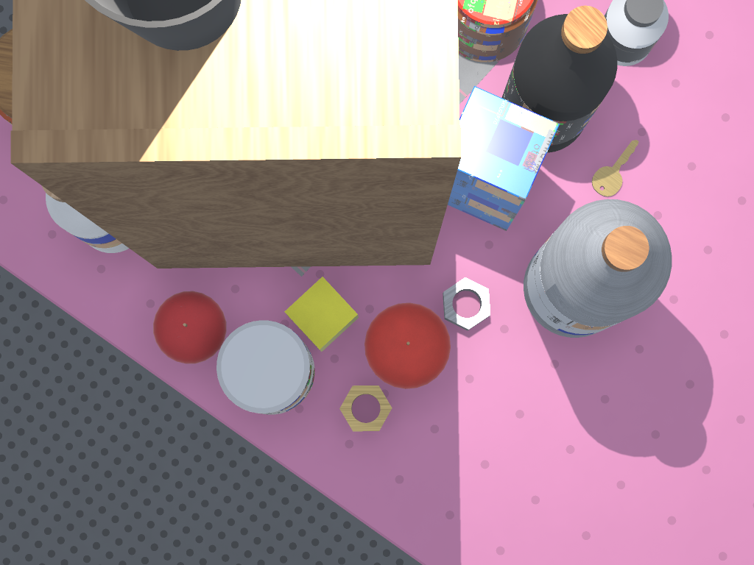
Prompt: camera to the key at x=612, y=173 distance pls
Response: 1.45 m

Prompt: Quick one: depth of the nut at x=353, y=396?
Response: 1.42 m

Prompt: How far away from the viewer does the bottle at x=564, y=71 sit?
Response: 1.23 m

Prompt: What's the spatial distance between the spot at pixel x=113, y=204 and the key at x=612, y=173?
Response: 0.55 m

